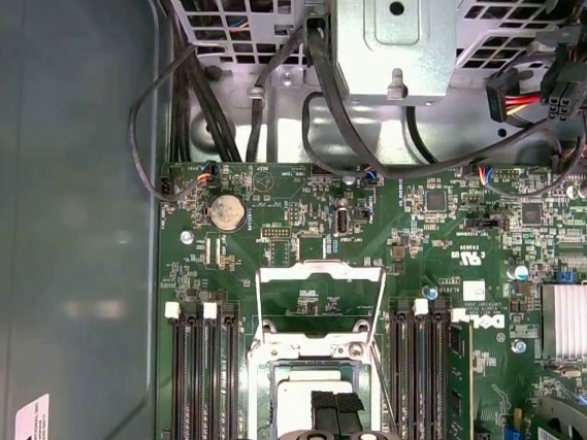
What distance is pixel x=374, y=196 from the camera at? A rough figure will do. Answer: Relative to the camera, pixel x=374, y=196 sits at a depth of 10 inches.
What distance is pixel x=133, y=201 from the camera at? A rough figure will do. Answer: Relative to the camera, pixel x=133, y=201 sits at a depth of 8 inches.
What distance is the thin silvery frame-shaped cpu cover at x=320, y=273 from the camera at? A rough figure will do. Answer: Relative to the camera, the thin silvery frame-shaped cpu cover at x=320, y=273 sits at a depth of 9 inches.
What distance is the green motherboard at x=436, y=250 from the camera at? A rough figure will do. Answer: Relative to the camera, the green motherboard at x=436, y=250 sits at a depth of 9 inches.
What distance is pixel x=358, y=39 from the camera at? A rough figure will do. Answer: Relative to the camera, pixel x=358, y=39 sits at a depth of 6 inches.
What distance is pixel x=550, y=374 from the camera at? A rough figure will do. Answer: Relative to the camera, pixel x=550, y=374 sits at a depth of 9 inches.
